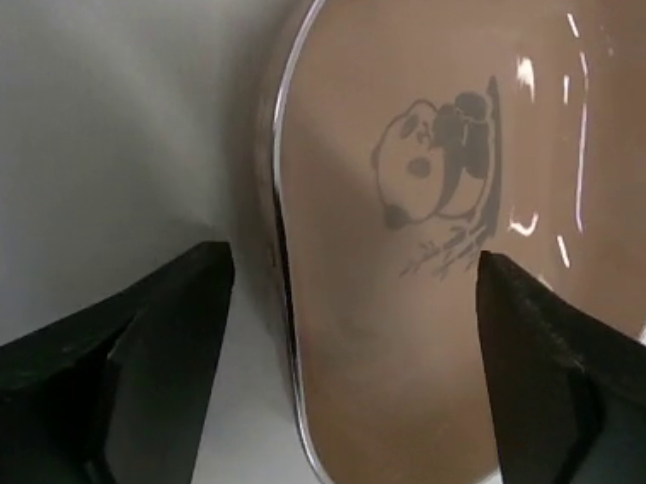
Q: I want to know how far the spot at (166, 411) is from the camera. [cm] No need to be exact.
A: 12 cm or so.
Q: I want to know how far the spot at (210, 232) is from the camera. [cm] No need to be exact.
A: 15 cm or so.
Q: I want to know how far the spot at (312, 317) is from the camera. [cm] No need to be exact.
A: 17 cm or so.
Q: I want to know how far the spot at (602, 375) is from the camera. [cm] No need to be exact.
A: 8 cm or so.
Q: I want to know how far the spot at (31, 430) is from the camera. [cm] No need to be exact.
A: 7 cm or so.
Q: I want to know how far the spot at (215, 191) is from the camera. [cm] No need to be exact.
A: 15 cm or so.
